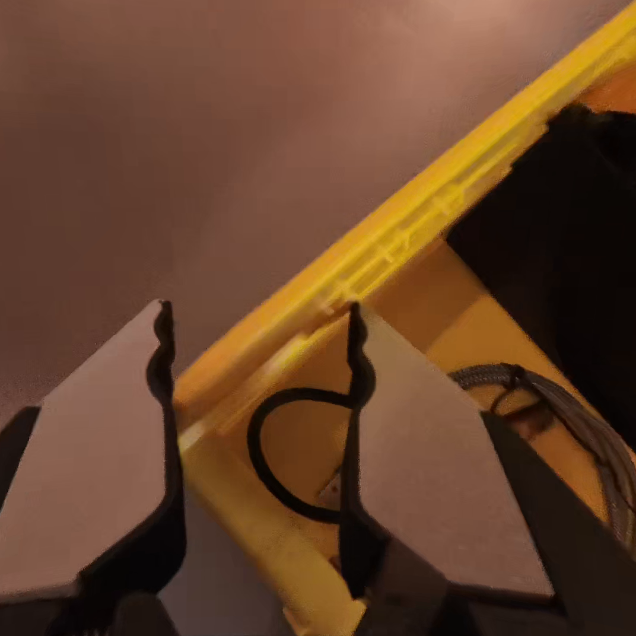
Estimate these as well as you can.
farther from camera: the surface at [474, 141] or the surface at [525, 503]?
The surface at [474, 141]
Say the depth of the surface at [388, 491].
0.075 m
I want to know how far the surface at [588, 538] is from the camera.
0.072 m
what is distance between the surface at [525, 503] and the surface at [474, 141]
0.090 m
Quick one: depth of the surface at [284, 452]?
0.181 m
How far apart, point to point, are the surface at [388, 491] and the surface at [284, 452]?
0.111 m
Which object, the surface at [320, 230] or the surface at [152, 531], has more distance to the camera?
The surface at [320, 230]
How far from the surface at [152, 531] is the surface at [588, 538]?
0.063 m
